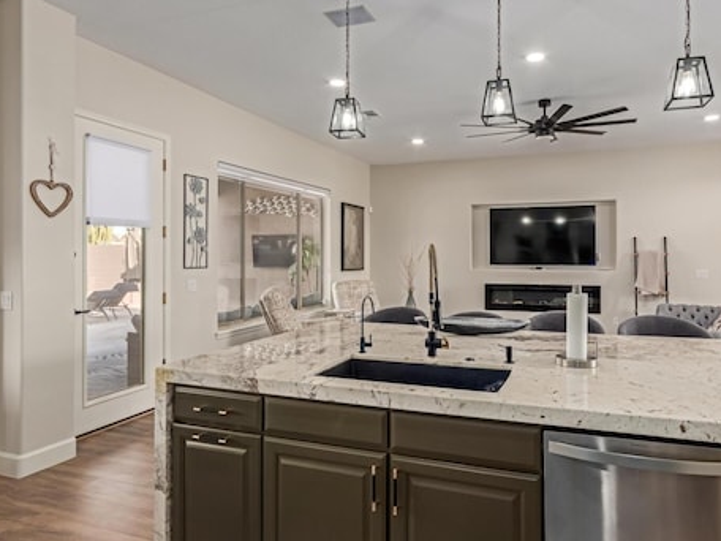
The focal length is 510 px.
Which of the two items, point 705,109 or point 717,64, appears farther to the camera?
point 705,109

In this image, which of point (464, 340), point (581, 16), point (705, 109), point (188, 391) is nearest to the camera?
point (188, 391)

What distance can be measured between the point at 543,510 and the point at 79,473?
119 inches

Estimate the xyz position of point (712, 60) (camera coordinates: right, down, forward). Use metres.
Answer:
(2.92, -1.74, 3.89)

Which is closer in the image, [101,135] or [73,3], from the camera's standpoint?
[73,3]

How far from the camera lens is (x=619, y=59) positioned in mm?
3936

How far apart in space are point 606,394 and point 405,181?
23.5ft

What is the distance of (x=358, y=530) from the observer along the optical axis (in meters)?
1.86

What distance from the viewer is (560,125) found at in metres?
4.61

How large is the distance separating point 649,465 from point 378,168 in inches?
304

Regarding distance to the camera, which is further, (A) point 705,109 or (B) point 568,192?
(B) point 568,192

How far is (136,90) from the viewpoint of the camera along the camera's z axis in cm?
441

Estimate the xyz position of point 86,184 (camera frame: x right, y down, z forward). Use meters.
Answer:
(-2.03, -0.65, 4.01)

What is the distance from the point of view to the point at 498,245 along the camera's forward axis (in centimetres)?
791

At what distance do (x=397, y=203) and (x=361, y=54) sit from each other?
4.65 meters

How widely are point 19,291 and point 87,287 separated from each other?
0.70 meters

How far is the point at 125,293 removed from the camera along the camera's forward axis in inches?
175

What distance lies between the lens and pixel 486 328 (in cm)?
282

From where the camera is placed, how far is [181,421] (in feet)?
7.28

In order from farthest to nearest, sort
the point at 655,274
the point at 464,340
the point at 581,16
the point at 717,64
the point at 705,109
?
the point at 655,274 → the point at 705,109 → the point at 717,64 → the point at 581,16 → the point at 464,340

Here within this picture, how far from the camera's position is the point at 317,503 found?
1.93 meters

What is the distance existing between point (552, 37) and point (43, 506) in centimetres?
440

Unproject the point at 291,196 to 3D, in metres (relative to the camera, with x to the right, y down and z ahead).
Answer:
(-0.88, -0.97, 6.79)
